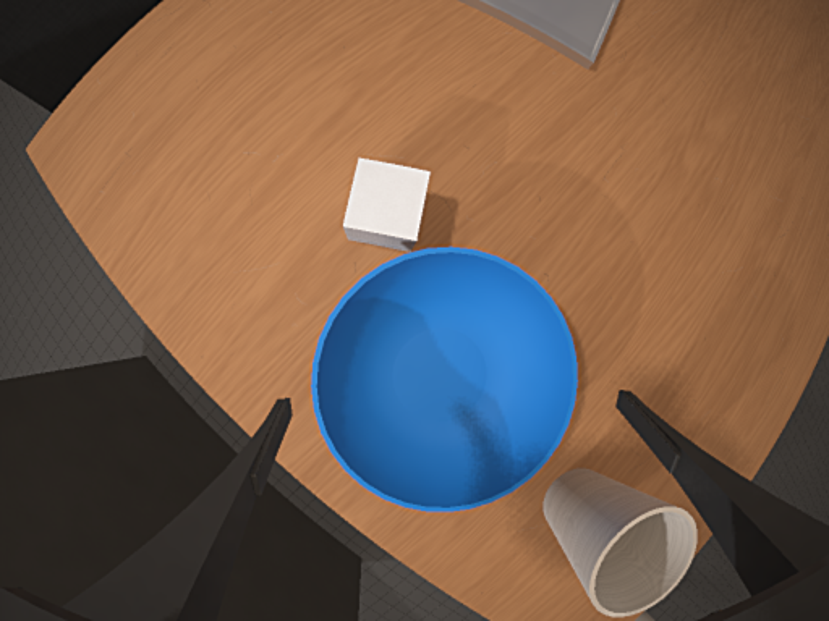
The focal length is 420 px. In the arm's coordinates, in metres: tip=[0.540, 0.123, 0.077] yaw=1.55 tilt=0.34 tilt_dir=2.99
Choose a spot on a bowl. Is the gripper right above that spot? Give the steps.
Bowl: pixel (444, 379)
Spot straight below the gripper: (420, 360)
Gap right in the picture: about 0.015 m
Gap up in the picture: about -0.012 m
Picture right, in the arm's axes = (cos(yaw), sin(yaw)) = (cos(1.55), sin(1.55)) = (0.021, 1.000)
Picture up, in the arm's axes = (-sin(yaw), cos(yaw)) = (-1.000, 0.021)
Move = gap right * picture right + gap up * picture up = 0.015 * (0.021, 1.000) + (-0.012) * (-1.000, 0.021) = (0.012, 0.015) m
New position = tip + move = (0.540, 0.123) + (0.012, 0.015) = (0.552, 0.138) m
Length of the move = sqrt(0.012^2 + 0.015^2) = 0.019 m
Lined up (within 0.02 m)? 0.019 < 0.02, so yes
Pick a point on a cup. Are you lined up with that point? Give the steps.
Cup: pixel (637, 555)
Spot straight below the gripper: (420, 360)
Gap right in the picture: about 0.136 m
Gap up in the picture: about -0.127 m
Picture right, in the arm's axes = (cos(yaw), sin(yaw)) = (cos(1.55), sin(1.55)) = (0.021, 1.000)
Picture up, in the arm's axes = (-sin(yaw), cos(yaw)) = (-1.000, 0.021)
Move = gap right * picture right + gap up * picture up = 0.136 * (0.021, 1.000) + (-0.127) * (-1.000, 0.021) = (0.130, 0.133) m
New position = tip + move = (0.540, 0.123) + (0.130, 0.133) = (0.670, 0.256) m
Length of the move = sqrt(0.130^2 + 0.133^2) = 0.186 m
Lined up (within 0.02 m)? 0.186 >= 0.02, so no
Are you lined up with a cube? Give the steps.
Cube: pixel (386, 204)
Spot straight below the gripper: (420, 360)
Gap right in the picture: about -0.022 m
Gap up in the picture: about 0.089 m
Picture right, in the arm's axes = (cos(yaw), sin(yaw)) = (cos(1.55), sin(1.55)) = (0.021, 1.000)
Picture up, in the arm's axes = (-sin(yaw), cos(yaw)) = (-1.000, 0.021)
Move = gap right * picture right + gap up * picture up = -0.022 * (0.021, 1.000) + 0.089 * (-1.000, 0.021) = (-0.089, -0.020) m
New position = tip + move = (0.540, 0.123) + (-0.089, -0.020) = (0.451, 0.103) m
Length of the move = sqrt((-0.089)^2 + (-0.020)^2) = 0.091 m
Lined up (within 0.02 m)? 0.091 >= 0.02, so no
